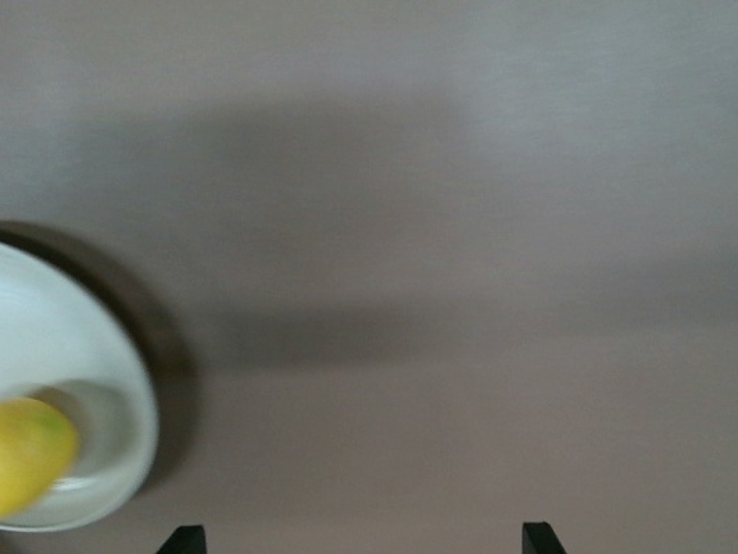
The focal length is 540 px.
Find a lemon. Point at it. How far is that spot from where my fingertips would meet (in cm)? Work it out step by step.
Where the fingertips would meet: at (366, 531), depth ~ 16.4 cm
Lemon: at (10, 456), depth ~ 28.9 cm
Ahead = object depth - fingertip depth = 28.9 - 16.4 = 12.5 cm
Right of the fingertips ~ -20.2 cm
Down from the fingertips ~ 0.6 cm
Straight-line distance = sqrt(ahead**2 + right**2 + down**2) = sqrt(12.5**2 + (-20.2)**2 + 0.6**2) = 23.8 cm
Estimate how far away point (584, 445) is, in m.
0.34
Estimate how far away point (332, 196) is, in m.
0.29
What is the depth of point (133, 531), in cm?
38.2
